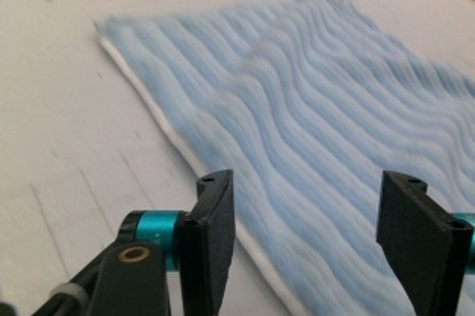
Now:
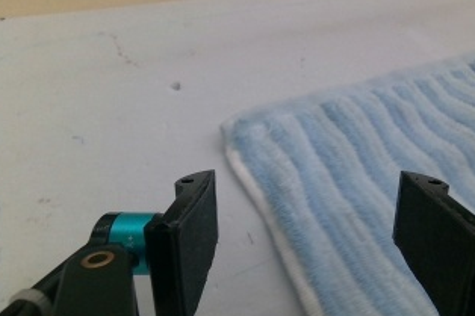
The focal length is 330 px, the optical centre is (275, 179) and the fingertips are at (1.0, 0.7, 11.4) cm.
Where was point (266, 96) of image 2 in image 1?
[132, 9]
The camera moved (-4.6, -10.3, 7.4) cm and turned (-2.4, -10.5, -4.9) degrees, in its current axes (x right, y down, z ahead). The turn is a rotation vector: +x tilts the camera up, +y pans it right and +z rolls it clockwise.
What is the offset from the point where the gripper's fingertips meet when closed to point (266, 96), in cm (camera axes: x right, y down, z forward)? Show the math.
Match in image 1: (132, 9)
Lens distortion: small
Without the rotation = (132, 9) rotated by (2.4, 10.5, 4.9) degrees = (212, -8)
Parallax in y = -8 - 96 = -104 px
Pixels from centre = -8 - 179 = -187 px
Depth = (focal length · move down - pixels from centre · move ahead) / parallax = (330 · (-10.3) - (-187) · 7.4) / (-104) = (-3399 - (-1383.8)) / (-104) = -2015.2 / (-104) = 19.4 cm
Right of the camera = (x - centre x) · depth / focal length = (266 - 275) · 19.4 / 330 = -0.5 cm
Down from the camera = (y - centre y) · depth / focal length = (96 - 179) · 19.4 / 330 = -4.9 cm
From the fingertips = (right, down, depth) - fingertips = (-0.5, -4.9, 19.4) - (1.0, 0.7, 11.4) = (-1.5, -5.6, 8.0) cm
Between the fingers? no
